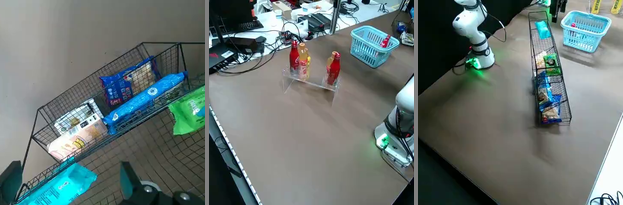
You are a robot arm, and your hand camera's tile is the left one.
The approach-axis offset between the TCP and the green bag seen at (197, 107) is 6.5 cm.
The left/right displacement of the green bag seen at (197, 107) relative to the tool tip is 15.9 cm to the right.
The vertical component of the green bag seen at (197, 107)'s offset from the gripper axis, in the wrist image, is 4.3 cm up.
